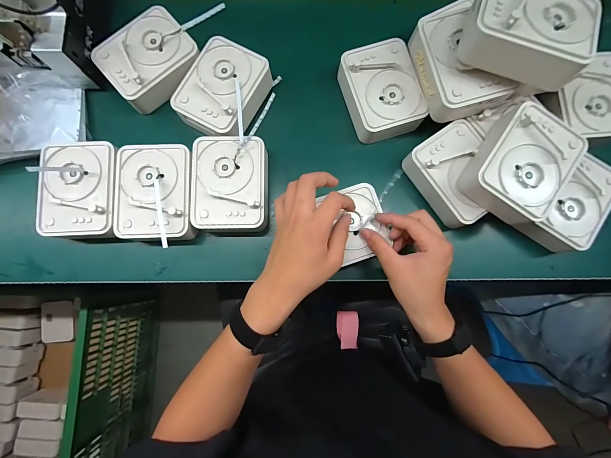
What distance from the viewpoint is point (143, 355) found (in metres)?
1.027

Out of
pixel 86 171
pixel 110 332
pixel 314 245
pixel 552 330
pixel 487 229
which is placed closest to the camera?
pixel 314 245

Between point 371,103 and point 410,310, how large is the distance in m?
0.279

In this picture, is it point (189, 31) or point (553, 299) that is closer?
point (189, 31)

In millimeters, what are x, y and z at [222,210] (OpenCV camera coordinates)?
(-109, -24, 383)

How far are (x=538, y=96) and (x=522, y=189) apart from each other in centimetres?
17.6

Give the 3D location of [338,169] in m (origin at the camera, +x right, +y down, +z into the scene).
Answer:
(0.050, -0.090, 0.447)

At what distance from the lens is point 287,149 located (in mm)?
441

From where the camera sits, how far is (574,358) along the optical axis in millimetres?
534

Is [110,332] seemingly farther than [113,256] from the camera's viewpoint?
Yes

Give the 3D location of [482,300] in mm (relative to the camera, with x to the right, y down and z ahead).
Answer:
(379, 153, 624)

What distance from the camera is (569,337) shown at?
0.533 m

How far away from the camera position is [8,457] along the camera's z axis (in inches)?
33.00

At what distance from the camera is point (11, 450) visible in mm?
838

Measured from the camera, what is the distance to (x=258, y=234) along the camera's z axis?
1.413 feet

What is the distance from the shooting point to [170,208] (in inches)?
14.53

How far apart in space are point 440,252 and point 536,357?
0.482 meters

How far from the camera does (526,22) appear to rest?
1.011 feet

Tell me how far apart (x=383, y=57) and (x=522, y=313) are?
53.9 cm

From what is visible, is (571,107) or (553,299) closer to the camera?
(571,107)

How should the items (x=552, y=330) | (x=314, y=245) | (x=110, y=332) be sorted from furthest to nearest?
(x=110, y=332) > (x=552, y=330) > (x=314, y=245)

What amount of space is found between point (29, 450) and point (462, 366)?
1.205m

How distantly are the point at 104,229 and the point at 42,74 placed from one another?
0.235 m
